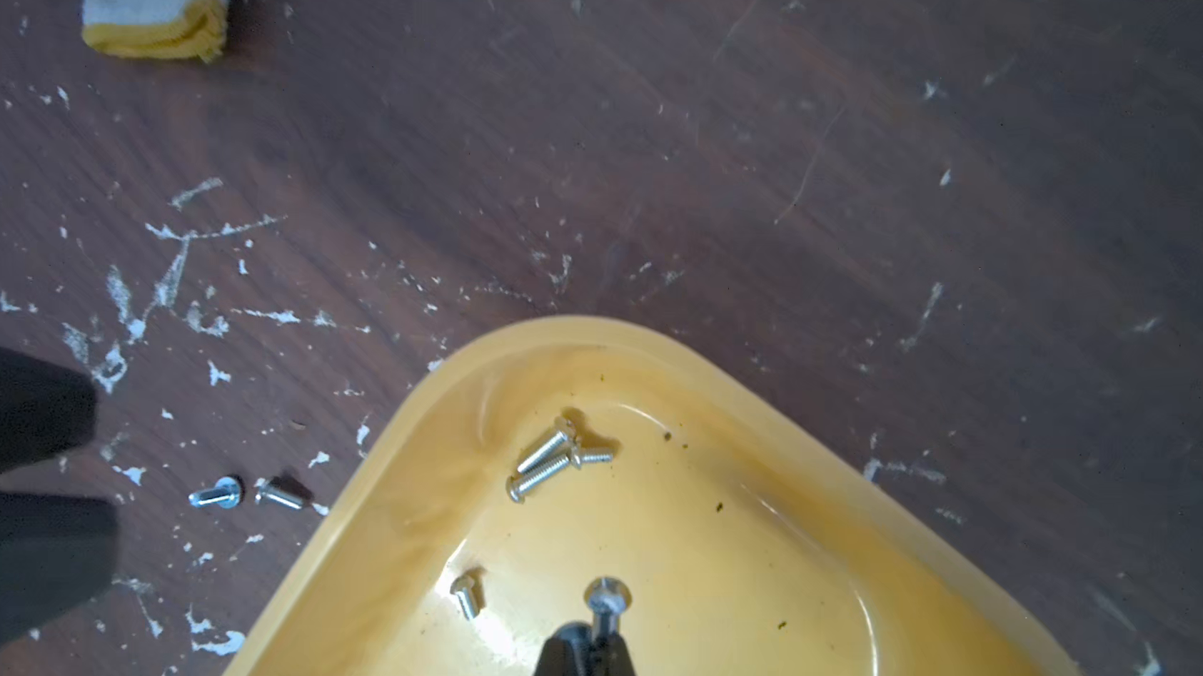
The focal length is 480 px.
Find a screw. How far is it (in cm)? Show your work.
Position in the image: (561, 432)
Endpoints: (528, 473), (570, 422)
Size in the image = √((570 − 528)² + (473 − 422)²) = 66 px
Actual size ≈ 2.2 cm
Distance = focal length × actual size ÷ size in the image = 480 × 2.2 ÷ 66 = 16.0 cm
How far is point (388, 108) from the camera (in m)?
0.180
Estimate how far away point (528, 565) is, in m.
0.169
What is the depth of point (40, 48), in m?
0.209
